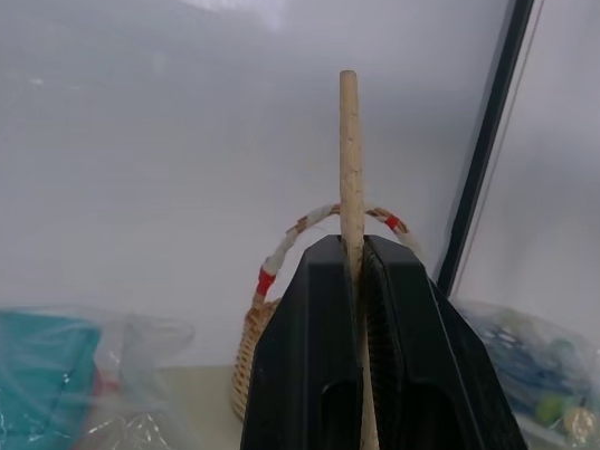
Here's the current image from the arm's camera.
Between the surface at (470, 220) and the surface at (575, 344), the lens is nearest to the surface at (575, 344).
Between the surface at (532, 337) and the surface at (352, 203), the lens is nearest to the surface at (352, 203).
Between the surface at (158, 448) and the surface at (552, 163), the lens is nearest to the surface at (158, 448).
The estimated distance from the surface at (158, 448) to the surface at (527, 18) is 30.6 inches.
